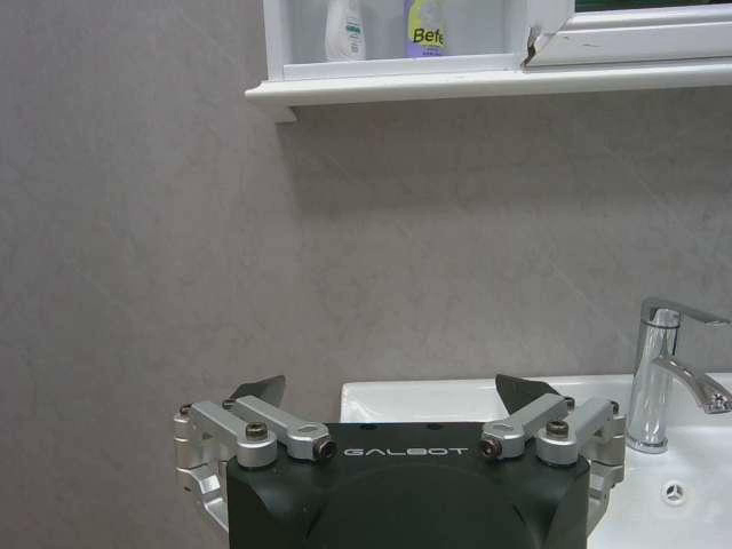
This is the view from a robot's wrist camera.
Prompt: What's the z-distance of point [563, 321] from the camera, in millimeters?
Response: Point [563, 321] sits about 624 millimeters away.

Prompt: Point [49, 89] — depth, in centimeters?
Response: It's about 60.1 centimeters away.

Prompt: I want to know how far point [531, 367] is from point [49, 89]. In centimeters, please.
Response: Around 76.5 centimeters, point to point.

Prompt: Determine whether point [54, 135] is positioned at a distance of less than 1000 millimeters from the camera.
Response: Yes.

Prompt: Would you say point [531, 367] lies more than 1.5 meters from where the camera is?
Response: No.

